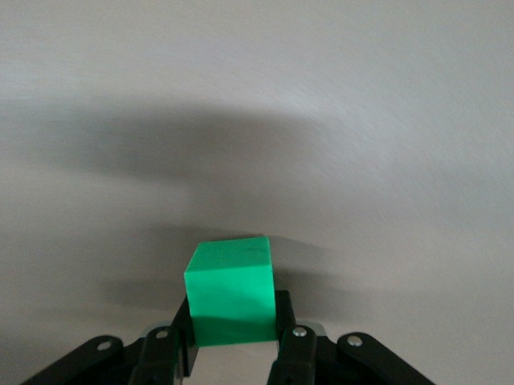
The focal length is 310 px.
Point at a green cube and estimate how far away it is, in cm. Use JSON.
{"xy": [229, 273], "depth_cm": 12.7}
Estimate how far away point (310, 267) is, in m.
0.17
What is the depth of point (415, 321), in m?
0.17
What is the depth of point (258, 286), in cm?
12.8
